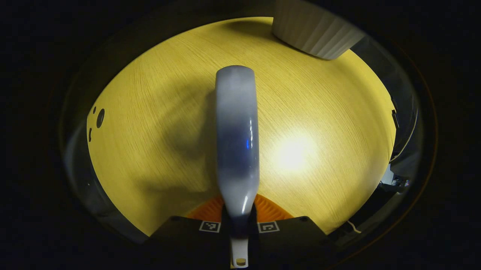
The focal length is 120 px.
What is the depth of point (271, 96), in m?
0.141
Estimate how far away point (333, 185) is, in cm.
13.7
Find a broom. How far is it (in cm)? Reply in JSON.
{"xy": [236, 131], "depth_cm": 9.4}
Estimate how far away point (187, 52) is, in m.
0.141
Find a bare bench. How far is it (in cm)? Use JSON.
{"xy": [150, 112], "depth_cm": 13.2}
